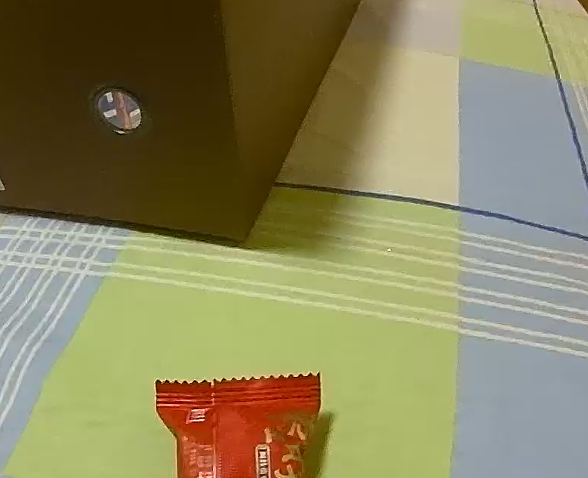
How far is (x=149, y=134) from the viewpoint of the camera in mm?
210

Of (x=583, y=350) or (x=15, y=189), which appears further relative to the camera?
(x=15, y=189)

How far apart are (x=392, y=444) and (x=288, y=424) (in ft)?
0.177

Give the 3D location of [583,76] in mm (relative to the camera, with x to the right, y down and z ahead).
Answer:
(220, -132, 378)

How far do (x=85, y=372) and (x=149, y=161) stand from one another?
0.285 feet

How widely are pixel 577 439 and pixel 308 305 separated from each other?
0.114 meters

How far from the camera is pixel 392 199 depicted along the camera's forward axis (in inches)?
10.45

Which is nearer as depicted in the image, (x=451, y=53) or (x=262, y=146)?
(x=262, y=146)

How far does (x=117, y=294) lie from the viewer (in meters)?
0.222

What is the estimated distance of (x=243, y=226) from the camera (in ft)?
0.769

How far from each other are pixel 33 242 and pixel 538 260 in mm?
232

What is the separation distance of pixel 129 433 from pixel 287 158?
0.162 meters

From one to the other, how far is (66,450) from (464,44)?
0.380 meters

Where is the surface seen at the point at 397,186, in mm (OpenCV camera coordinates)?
(50, -26, 272)

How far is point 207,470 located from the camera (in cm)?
13.1

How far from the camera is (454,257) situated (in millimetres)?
239

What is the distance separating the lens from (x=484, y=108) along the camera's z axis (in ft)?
1.084

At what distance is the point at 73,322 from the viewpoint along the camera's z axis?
211mm

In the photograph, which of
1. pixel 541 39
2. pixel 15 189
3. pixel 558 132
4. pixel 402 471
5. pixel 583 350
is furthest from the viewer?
pixel 541 39

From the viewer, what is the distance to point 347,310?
21.6 cm

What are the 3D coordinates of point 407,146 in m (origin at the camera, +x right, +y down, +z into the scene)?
(0.061, -0.051, 0.298)

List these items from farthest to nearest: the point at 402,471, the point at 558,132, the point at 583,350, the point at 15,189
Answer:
1. the point at 558,132
2. the point at 15,189
3. the point at 583,350
4. the point at 402,471

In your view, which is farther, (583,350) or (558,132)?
(558,132)
